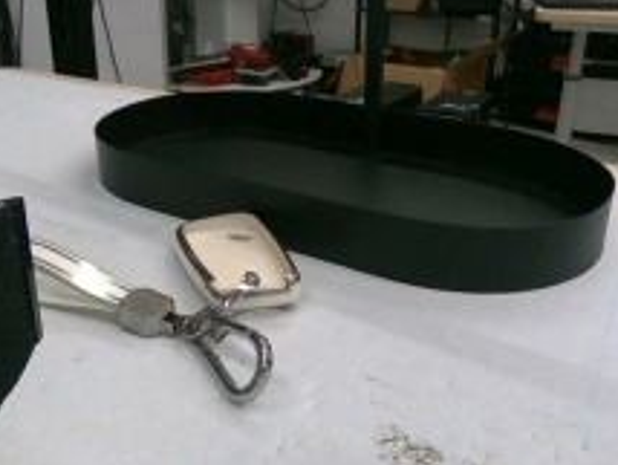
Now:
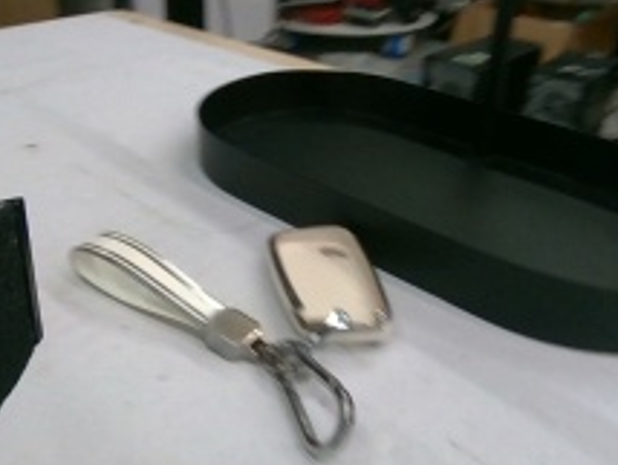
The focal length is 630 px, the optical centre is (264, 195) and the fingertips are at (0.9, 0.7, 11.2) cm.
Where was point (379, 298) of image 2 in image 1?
[288, 266]
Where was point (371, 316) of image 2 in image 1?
[281, 281]
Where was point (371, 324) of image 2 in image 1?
[281, 288]
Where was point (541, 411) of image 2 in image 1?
[447, 343]
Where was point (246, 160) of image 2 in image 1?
[149, 164]
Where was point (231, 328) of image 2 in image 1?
[144, 305]
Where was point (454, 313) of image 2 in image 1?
[359, 277]
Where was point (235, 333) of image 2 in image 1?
[148, 309]
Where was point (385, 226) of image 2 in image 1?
[290, 207]
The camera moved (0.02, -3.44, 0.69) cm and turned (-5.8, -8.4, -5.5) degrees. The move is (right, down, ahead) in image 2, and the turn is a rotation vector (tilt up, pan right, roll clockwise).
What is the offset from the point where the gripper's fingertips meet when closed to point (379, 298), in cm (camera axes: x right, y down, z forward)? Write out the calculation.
Match in image 1: (288, 266)
Lens distortion: small
Without the rotation = (288, 266) rotated by (5.8, 8.4, 5.5) degrees = (377, 209)
Disparity in y = 209 - 298 = -89 px
Pixels from centre = 209 - 195 = 14 px
Depth = (focal length * move down - pixels from centre * move ahead) / disparity = (630 * (-3.44) - 14 * 0.69) / (-89) = (-2167.2 - 9.66) / (-89) = -2176.86 / (-89) = 24.5 cm
Right of the camera = (x - centre x) * depth / focal length = (379 - 264) * 24.5 / 630 = 4.5 cm
Down from the camera = (y - centre y) * depth / focal length = (298 - 195) * 24.5 / 630 = 4.0 cm
Offset = (right, down, depth) - fingertips = (4.5, 4.0, 24.5) - (0.9, 0.7, 11.2) = (3.6, 3.3, 13.3) cm
Between the fingers? no
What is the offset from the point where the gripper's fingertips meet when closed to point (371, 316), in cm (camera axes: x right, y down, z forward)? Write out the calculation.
Match in image 1: (281, 281)
Lens distortion: small
Without the rotation = (281, 281) rotated by (5.8, 8.4, 5.5) degrees = (368, 223)
Disparity in y = 223 - 316 = -93 px
Pixels from centre = 223 - 195 = 28 px
Depth = (focal length * move down - pixels from centre * move ahead) / disparity = (630 * (-3.44) - 28 * 0.69) / (-93) = (-2167.2 - 19.32) / (-93) = -2186.52 / (-93) = 23.5 cm
Right of the camera = (x - centre x) * depth / focal length = (371 - 264) * 23.5 / 630 = 4.0 cm
Down from the camera = (y - centre y) * depth / focal length = (316 - 195) * 23.5 / 630 = 4.5 cm
Offset = (right, down, depth) - fingertips = (4.0, 4.5, 23.5) - (0.9, 0.7, 11.2) = (3.1, 3.8, 12.3) cm
Between the fingers? no
